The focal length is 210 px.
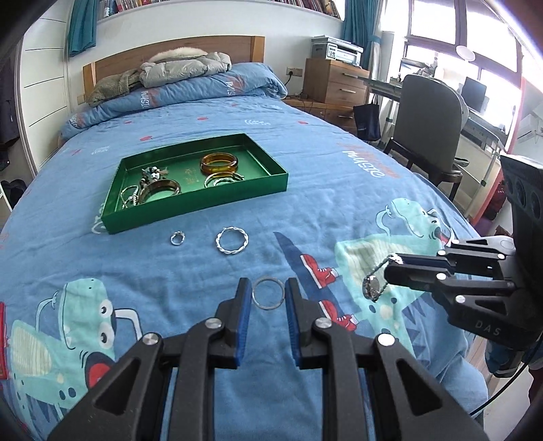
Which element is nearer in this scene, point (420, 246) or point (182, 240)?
point (182, 240)

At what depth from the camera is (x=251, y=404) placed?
0.133m

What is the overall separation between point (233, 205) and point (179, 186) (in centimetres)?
10.4

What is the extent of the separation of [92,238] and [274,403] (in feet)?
1.070

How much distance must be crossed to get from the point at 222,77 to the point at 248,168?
1099 mm

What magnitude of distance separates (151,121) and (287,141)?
627mm

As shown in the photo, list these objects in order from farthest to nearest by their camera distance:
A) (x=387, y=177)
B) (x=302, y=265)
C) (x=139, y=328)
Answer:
(x=387, y=177) → (x=302, y=265) → (x=139, y=328)

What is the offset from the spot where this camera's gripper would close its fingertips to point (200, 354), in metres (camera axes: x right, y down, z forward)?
(-0.023, 0.009, -0.071)

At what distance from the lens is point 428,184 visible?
46.5cm

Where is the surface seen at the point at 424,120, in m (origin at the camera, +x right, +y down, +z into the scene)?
(0.782, -0.542, 0.721)

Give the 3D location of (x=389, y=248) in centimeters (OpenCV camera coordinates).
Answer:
(17.8, 3.0, 27.0)

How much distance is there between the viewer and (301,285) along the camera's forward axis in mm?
222

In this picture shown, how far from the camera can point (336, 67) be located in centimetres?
129.4

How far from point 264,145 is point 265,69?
1.232 meters

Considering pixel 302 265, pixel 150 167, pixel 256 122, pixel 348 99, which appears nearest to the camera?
pixel 302 265

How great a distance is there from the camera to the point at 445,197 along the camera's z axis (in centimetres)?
40.9

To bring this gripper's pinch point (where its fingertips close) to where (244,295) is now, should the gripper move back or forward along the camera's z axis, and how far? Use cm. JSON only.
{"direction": "back", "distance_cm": 2.6}

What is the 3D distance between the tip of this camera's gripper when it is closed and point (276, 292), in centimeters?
9.1

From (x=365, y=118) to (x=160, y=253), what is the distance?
1.856m

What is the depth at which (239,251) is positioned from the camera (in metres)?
0.248

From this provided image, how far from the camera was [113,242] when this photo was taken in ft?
0.784

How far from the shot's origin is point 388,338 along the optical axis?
2.56 inches

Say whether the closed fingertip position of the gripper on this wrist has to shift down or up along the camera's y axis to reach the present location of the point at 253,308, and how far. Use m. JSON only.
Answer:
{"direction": "down", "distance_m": 0.047}

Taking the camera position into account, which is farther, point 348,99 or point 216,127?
point 348,99

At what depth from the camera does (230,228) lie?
0.889 feet

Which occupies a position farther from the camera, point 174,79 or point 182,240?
point 174,79

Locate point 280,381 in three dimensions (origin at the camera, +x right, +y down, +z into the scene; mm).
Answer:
(11, 138, 151)
